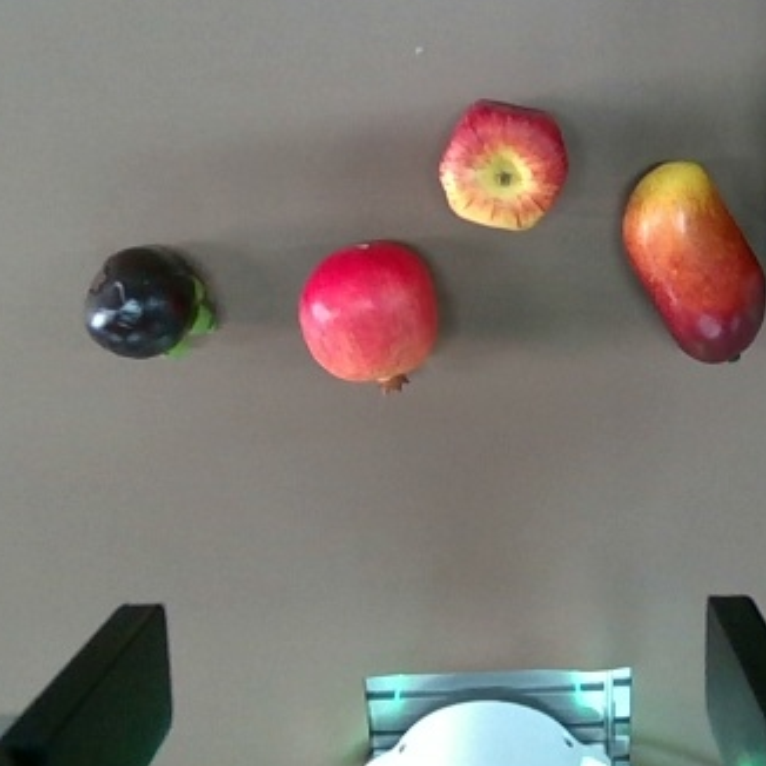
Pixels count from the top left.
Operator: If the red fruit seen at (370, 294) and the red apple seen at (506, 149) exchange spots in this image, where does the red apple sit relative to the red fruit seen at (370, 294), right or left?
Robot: Left
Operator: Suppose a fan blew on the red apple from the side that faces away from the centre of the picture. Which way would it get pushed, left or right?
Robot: Left
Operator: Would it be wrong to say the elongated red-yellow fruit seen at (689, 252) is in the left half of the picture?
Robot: Yes
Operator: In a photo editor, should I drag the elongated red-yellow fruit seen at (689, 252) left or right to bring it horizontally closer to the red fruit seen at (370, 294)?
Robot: Left
